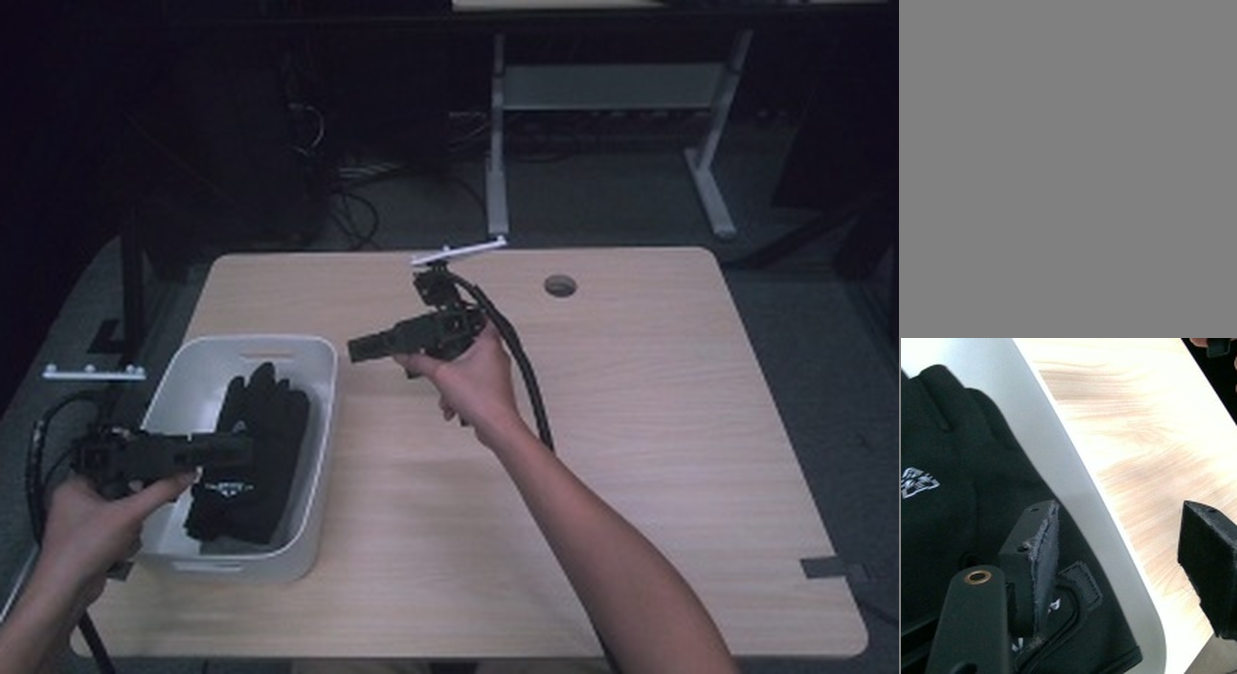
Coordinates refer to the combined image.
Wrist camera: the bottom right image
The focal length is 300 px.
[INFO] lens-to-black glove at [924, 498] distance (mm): 137
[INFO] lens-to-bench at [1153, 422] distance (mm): 440
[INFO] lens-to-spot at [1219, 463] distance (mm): 494
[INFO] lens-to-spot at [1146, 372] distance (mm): 490
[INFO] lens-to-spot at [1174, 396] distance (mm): 508
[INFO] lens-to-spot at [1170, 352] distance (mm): 575
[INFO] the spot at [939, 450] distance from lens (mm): 149
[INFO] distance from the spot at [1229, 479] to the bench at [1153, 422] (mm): 171
